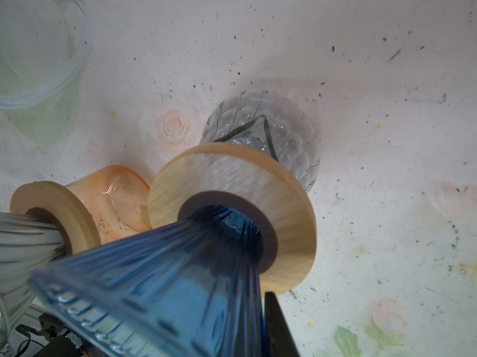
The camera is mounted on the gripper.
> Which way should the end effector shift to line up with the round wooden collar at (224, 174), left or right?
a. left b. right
a
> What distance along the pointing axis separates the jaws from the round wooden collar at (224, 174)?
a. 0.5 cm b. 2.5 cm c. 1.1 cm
b
